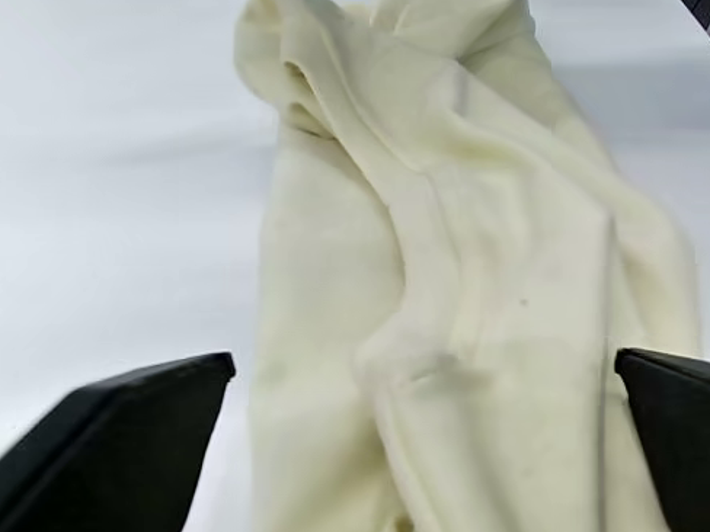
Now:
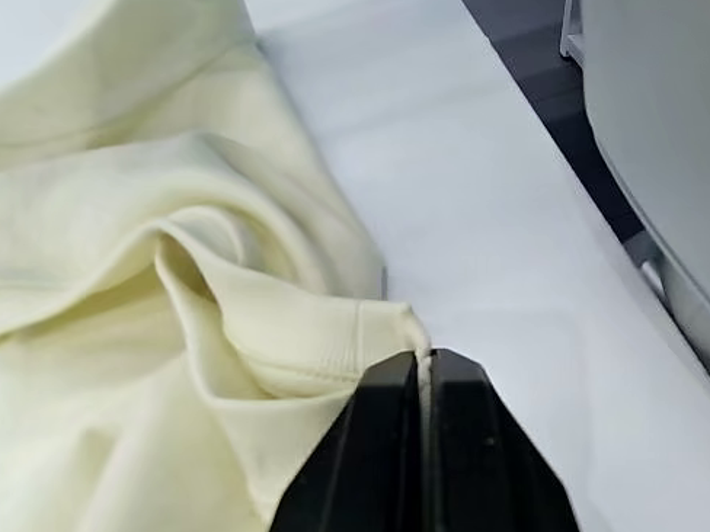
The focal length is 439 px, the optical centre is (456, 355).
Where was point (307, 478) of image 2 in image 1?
on the gripper
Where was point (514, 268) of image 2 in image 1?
out of view
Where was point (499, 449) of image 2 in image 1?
on the gripper
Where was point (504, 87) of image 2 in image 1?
out of view
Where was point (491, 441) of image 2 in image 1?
on the gripper
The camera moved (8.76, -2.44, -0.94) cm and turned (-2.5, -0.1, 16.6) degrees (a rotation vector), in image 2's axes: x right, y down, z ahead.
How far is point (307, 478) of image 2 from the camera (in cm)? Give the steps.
In image 1: it moves with the camera, so can't triangulate
Depth by eye ≈ 6.3 cm
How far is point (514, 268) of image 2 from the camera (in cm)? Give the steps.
In image 1: out of view, so can't triangulate
Depth by eye ≈ 15.4 cm
